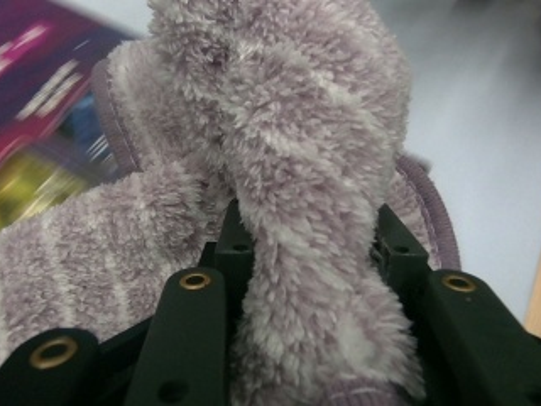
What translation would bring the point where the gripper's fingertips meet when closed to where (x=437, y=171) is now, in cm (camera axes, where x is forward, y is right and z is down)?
(3.3, 5.7, -2.0)

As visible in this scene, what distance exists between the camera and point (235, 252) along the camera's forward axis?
7.3cm

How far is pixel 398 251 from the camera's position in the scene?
0.07 m

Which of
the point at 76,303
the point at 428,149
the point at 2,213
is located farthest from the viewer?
the point at 428,149

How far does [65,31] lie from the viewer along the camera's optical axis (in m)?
0.17

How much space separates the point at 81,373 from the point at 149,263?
1.93 inches

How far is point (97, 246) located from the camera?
98 mm

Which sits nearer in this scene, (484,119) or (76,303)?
(76,303)

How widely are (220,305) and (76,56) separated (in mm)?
157

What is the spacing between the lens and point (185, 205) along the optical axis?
10.4 centimetres

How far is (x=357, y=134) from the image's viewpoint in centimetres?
7.9

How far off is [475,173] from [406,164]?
33mm

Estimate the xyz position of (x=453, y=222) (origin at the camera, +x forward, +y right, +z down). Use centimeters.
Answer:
(13.6, 6.8, 0.7)

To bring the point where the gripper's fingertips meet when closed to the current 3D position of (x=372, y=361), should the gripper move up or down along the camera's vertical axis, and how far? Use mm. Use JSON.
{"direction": "down", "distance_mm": 20}

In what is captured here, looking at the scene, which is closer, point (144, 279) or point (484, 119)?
point (144, 279)

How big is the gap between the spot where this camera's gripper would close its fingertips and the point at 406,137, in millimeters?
73

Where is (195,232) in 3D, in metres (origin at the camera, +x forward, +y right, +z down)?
(0.103, -0.021, 0.008)

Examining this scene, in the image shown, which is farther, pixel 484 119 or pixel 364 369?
pixel 484 119

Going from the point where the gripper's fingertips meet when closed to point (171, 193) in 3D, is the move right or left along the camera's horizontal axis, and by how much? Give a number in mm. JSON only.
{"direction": "left", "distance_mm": 37}

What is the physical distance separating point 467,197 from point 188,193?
0.347 ft

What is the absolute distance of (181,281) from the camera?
0.07m

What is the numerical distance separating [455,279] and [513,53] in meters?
0.17

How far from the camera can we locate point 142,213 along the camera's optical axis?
10.1 centimetres

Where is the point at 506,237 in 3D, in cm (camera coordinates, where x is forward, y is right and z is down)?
(13.3, 8.6, 1.3)

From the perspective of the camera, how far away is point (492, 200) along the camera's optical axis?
0.461ft

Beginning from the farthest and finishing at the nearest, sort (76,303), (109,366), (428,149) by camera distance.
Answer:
(428,149), (76,303), (109,366)
